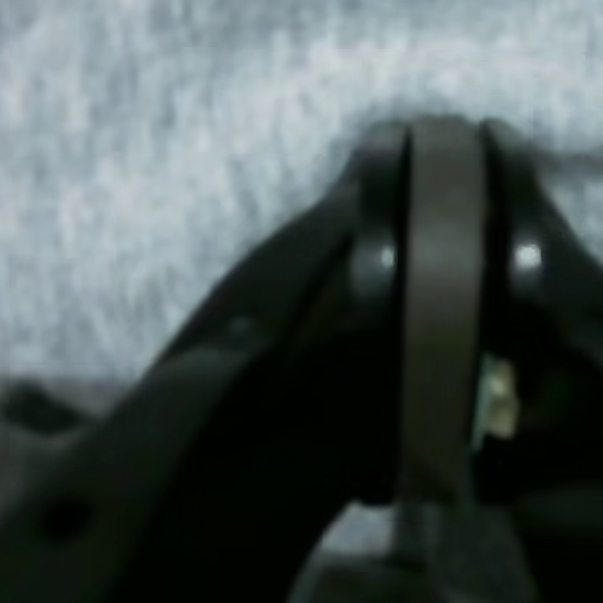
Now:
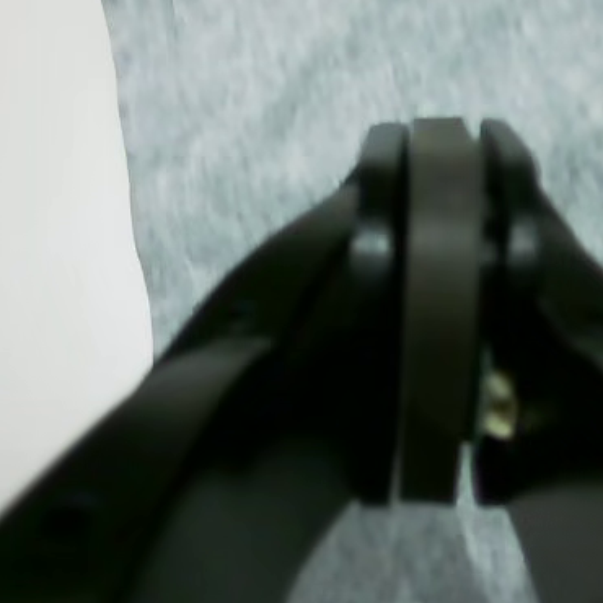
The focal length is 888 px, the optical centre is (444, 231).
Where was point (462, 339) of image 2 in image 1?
on the gripper
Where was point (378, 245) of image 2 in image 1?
on the gripper
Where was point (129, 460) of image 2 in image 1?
on the gripper
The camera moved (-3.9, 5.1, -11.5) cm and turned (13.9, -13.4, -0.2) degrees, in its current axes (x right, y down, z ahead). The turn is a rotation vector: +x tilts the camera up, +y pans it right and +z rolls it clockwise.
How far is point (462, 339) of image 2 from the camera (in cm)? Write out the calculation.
Match in image 1: it moves with the camera, so can't triangulate
Estimated depth ≈ 9.9 cm
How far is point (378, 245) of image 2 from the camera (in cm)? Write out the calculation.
Match in image 1: it moves with the camera, so can't triangulate
Estimated depth ≈ 9.9 cm
